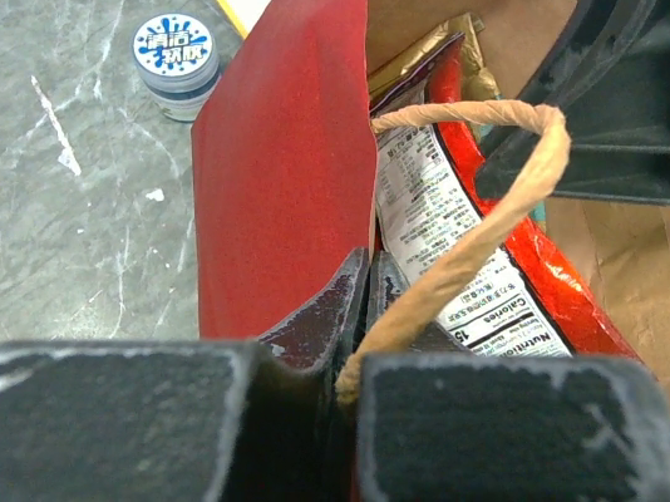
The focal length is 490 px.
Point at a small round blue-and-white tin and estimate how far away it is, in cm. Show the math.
Position in the image: (176, 50)
Endpoints: (145, 86), (214, 43)
Apparent size = sqrt((214 - 145)**2 + (86 - 43)**2) = 81 px
Actual size ~ 6.4 cm
Depth = focal length * actual size / apparent size = 490 * 6.4 / 81 = 38.7 cm
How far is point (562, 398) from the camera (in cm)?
3.3
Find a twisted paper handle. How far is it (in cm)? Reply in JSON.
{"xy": [477, 245], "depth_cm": 8.4}
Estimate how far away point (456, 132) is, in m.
0.224
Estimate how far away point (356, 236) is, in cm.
15.5
